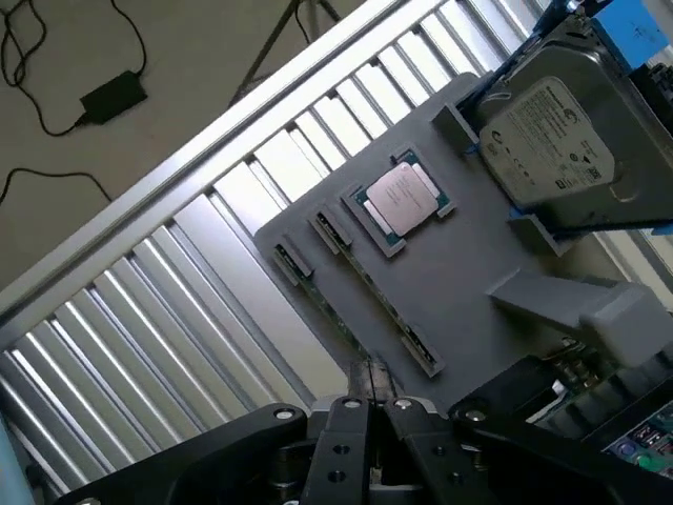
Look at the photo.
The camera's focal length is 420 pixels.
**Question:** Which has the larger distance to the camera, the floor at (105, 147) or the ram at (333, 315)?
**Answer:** the floor

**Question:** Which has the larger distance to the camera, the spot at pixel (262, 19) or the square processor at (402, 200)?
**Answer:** the spot at pixel (262, 19)

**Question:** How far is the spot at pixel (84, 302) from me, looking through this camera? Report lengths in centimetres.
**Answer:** 32.7 centimetres

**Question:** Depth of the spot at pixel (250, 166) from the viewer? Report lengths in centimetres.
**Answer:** 32.4 centimetres

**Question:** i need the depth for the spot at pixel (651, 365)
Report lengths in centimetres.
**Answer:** 32.2 centimetres

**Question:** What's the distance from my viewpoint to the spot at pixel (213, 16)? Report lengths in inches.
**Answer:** 50.2 inches

